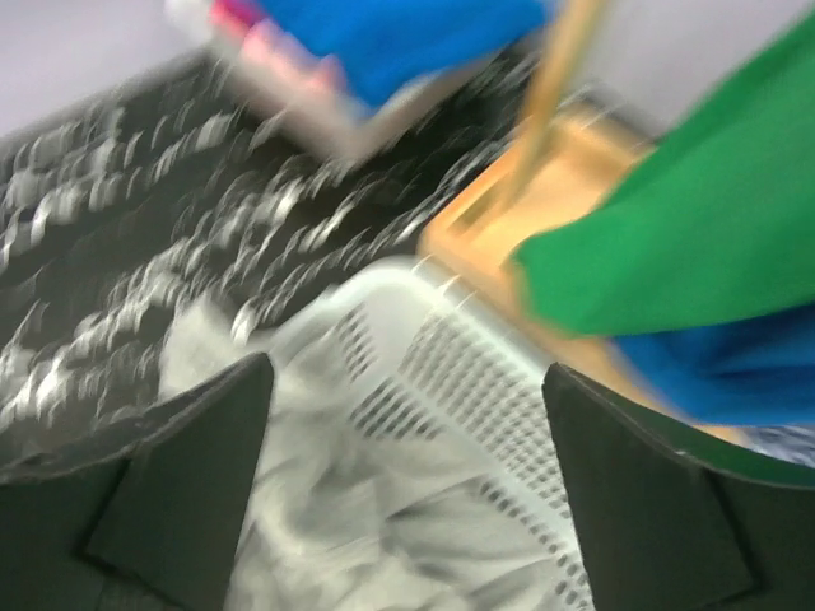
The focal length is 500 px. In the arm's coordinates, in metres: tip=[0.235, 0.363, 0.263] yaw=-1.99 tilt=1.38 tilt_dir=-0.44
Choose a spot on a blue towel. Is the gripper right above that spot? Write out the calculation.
Blue towel: at (389, 43)
Spot straight below the gripper: (379, 500)
Offset right in the picture ≈ -0.005 m
Offset up in the picture ≈ 0.341 m
Picture right, in the arm's axes = (cos(yaw), sin(yaw)) = (cos(-1.99), sin(-1.99)) = (-0.407, -0.913)
Picture up, in the arm's axes = (-sin(yaw), cos(yaw)) = (0.913, -0.407)
Move = offset right · picture right + offset up · picture up = -0.005 · (-0.407, -0.913) + 0.341 · (0.913, -0.407) = (0.313, -0.134) m
New position = tip + move = (0.235, 0.363) + (0.313, -0.134) = (0.548, 0.229) m
Distance to move = √(0.313² + (-0.134)²) = 0.340 m
Lined up (within 0.02 m)? 0.340 ≥ 0.02, so no
